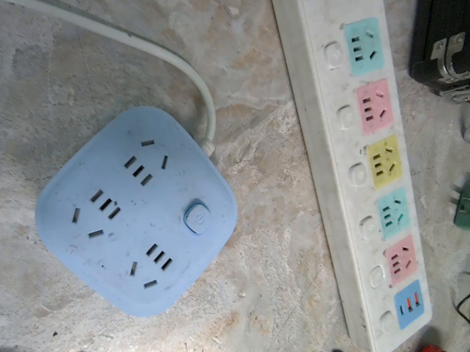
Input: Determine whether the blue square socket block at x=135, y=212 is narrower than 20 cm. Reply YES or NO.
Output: YES
